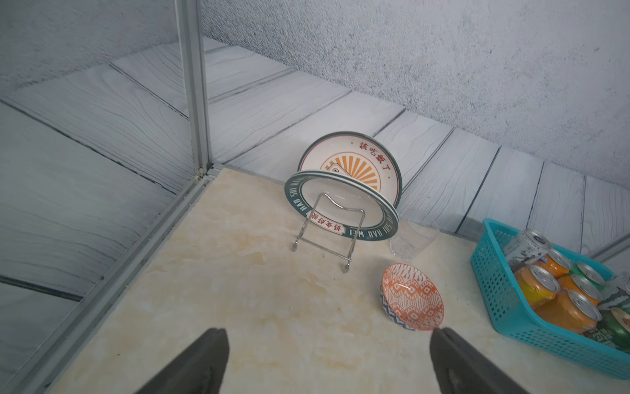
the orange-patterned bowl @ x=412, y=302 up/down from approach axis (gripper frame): Down 0.250 m.
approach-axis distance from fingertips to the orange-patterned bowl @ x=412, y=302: 0.232 m.
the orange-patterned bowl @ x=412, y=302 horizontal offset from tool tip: Right 0.170 m.
